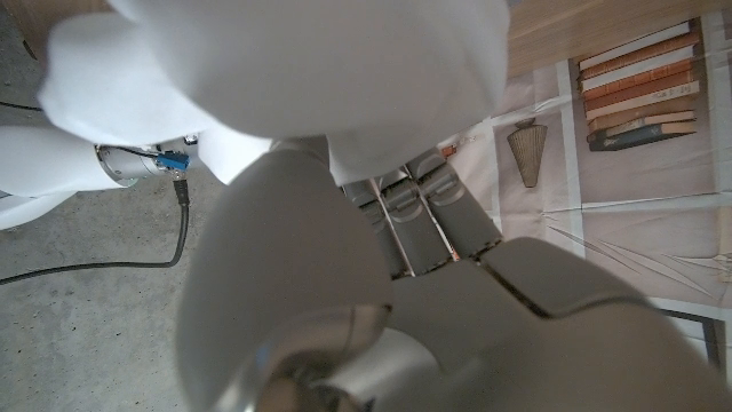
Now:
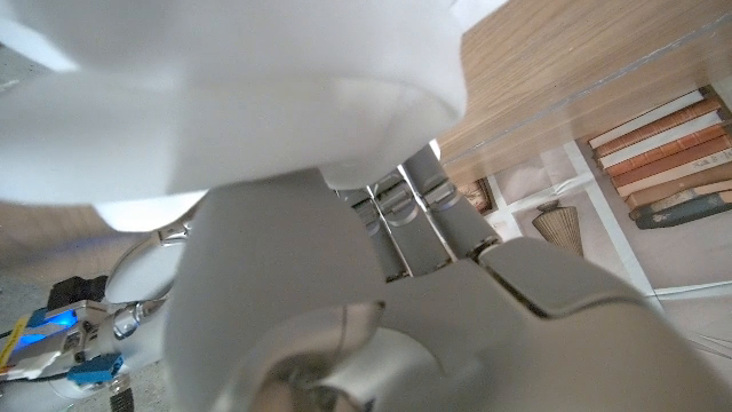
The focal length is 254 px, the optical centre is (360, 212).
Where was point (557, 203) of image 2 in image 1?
[533, 120]
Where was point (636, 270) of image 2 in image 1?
[575, 187]
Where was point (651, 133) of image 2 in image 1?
[633, 60]
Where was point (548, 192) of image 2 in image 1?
[528, 110]
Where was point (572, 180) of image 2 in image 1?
[553, 99]
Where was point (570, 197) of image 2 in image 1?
[545, 116]
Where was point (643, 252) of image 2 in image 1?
[585, 171]
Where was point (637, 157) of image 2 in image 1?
[613, 83]
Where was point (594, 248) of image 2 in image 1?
[549, 166]
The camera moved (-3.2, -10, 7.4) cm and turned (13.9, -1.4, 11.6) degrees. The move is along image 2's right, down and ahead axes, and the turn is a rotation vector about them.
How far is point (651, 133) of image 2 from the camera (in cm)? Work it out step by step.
In image 1: (633, 60)
Lens distortion: small, but non-square pixels can throw off triangulation
Estimated depth ≈ 40.1 cm
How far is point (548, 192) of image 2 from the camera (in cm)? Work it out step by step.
In image 1: (528, 110)
Lens distortion: small, but non-square pixels can throw off triangulation
Estimated depth ≈ 51.1 cm
